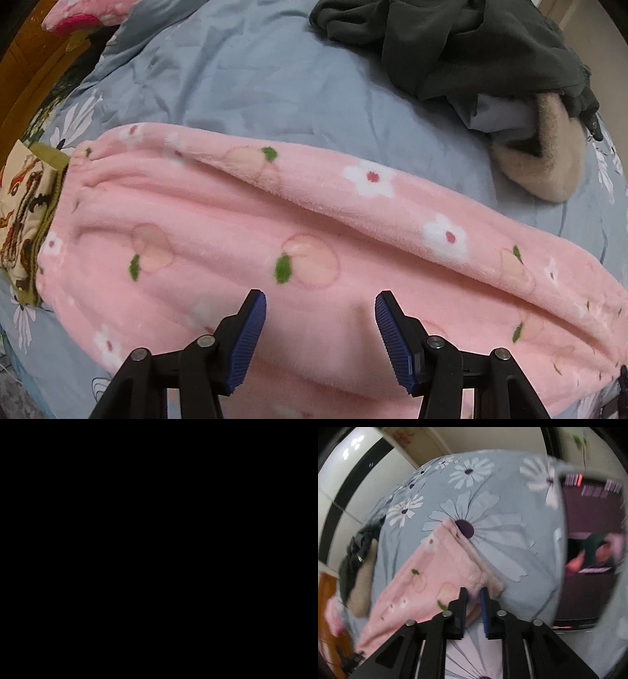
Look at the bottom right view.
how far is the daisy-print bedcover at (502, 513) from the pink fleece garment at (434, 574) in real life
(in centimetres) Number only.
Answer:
14.8
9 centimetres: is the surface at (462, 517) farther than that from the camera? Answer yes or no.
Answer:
yes
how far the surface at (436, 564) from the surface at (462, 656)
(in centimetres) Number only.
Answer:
14.7
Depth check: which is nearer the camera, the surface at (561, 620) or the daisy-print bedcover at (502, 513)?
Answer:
surface at (561, 620)
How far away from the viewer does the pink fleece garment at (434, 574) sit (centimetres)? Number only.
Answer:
17.7
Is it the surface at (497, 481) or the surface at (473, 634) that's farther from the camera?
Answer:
surface at (497, 481)
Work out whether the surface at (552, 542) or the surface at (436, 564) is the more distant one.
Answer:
surface at (436, 564)
